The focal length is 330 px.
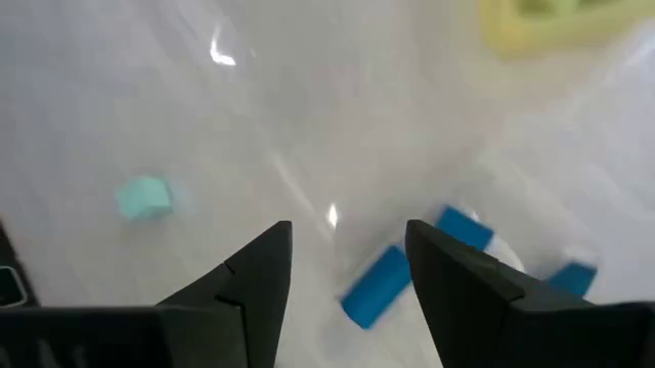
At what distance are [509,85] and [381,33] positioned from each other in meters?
0.114

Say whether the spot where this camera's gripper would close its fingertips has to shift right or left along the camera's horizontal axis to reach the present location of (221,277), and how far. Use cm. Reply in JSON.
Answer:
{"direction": "left", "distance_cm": 3.2}

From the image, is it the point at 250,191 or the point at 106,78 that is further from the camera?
the point at 106,78

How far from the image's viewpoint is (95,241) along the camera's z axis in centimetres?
32.6

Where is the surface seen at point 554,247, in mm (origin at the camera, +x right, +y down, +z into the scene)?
(172, 48, 250)

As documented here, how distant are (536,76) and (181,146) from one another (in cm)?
31.3

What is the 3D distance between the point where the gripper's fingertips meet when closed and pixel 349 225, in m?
0.172

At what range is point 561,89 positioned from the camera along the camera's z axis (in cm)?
25.8

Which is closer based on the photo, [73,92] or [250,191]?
[250,191]

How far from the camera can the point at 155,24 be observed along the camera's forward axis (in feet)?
1.095

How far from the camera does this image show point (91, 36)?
1.142 feet

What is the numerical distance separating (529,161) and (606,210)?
6.4 centimetres

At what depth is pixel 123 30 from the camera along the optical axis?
1.118 ft

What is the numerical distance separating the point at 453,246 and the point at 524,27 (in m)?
0.208

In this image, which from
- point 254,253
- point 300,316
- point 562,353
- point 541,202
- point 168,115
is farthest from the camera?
point 168,115

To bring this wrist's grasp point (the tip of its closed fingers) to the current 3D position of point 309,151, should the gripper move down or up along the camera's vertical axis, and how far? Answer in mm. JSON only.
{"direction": "up", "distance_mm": 47}

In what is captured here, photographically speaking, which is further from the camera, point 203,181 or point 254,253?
point 203,181

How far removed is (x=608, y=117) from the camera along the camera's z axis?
250mm

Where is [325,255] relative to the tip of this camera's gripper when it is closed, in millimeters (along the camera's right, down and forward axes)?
(-11, 41, 173)

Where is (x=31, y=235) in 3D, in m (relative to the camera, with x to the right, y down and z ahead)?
(-0.306, 0.054, 0.343)

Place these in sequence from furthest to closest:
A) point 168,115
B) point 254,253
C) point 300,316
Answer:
point 168,115
point 300,316
point 254,253

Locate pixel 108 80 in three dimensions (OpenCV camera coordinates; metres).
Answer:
(-0.222, -0.106, 0.339)

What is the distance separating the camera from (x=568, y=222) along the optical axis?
249 mm

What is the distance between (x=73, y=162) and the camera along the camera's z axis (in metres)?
0.339

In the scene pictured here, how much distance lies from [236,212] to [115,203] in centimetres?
13.0

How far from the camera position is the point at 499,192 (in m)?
0.260

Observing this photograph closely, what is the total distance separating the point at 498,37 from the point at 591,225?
0.519 ft
